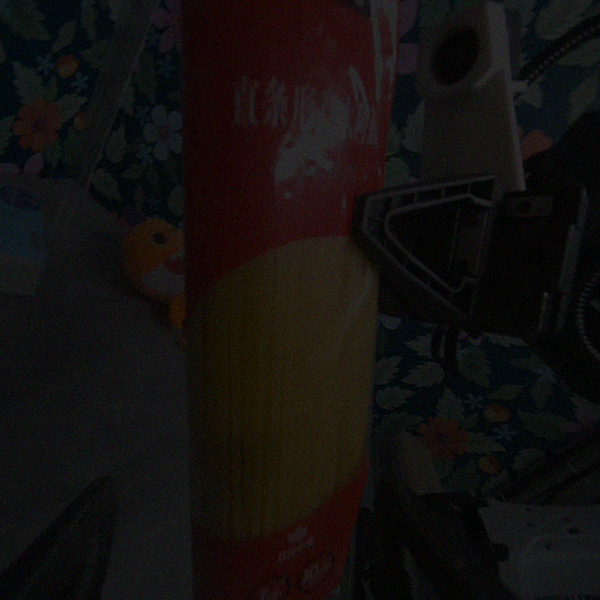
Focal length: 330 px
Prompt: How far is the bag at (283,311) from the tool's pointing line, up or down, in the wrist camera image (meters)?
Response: 0.034 m up

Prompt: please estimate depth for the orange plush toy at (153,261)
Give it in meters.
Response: 0.474 m

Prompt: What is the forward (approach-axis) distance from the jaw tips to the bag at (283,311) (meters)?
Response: 0.041 m

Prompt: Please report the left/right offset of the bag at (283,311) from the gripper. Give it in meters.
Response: 0.013 m right

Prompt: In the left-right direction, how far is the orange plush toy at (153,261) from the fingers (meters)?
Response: 0.131 m left

